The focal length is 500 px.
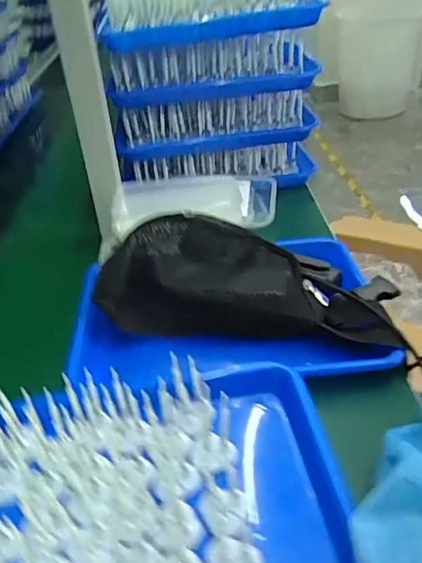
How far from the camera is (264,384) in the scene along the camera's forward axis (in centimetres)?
46.3

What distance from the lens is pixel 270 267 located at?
571 mm

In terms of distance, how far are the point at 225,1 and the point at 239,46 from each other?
249mm

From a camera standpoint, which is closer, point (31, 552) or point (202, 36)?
point (31, 552)

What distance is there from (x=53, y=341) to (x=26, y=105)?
3.266 feet

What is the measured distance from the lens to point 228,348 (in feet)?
1.824

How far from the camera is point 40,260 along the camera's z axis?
82.8 cm

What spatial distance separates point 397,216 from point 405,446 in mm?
2290

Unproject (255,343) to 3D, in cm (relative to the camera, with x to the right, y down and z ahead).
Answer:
(4.8, 6.8, 54.9)

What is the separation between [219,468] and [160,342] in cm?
19.8

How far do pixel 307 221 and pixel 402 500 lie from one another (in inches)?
23.21

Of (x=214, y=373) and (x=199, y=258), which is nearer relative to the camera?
(x=214, y=373)

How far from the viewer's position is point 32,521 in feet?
1.202

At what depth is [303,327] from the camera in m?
0.526

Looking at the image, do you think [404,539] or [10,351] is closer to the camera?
[404,539]

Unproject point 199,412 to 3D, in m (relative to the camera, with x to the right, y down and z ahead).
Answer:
(-0.010, 0.121, 0.456)

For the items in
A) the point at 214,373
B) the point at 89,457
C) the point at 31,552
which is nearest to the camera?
the point at 31,552

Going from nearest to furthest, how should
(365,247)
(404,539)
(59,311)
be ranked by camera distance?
(404,539) → (59,311) → (365,247)

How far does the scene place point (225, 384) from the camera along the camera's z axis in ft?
1.520

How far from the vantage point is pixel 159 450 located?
42.0 cm

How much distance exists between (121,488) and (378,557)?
0.194m

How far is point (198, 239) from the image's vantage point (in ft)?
1.869

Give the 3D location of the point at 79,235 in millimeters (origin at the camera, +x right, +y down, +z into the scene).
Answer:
(-214, -73, 816)
